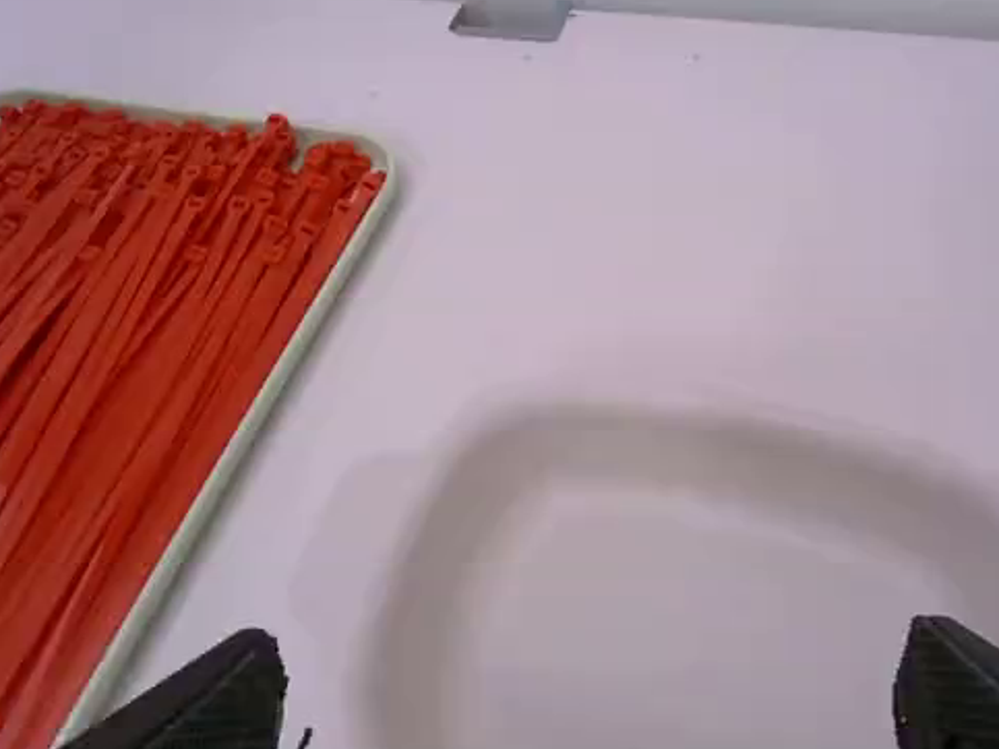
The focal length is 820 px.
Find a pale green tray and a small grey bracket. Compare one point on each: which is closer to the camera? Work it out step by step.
Pale green tray: pixel (257, 414), depth ~ 30.6 cm
Small grey bracket: pixel (513, 19), depth ~ 46.3 cm
Compare the depths: 30.6 < 46.3
Closer to the camera: pale green tray
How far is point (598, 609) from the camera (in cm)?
26.1
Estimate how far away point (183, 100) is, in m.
0.441
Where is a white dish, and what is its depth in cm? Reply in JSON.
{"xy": [731, 592], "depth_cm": 26.0}
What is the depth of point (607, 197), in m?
0.369
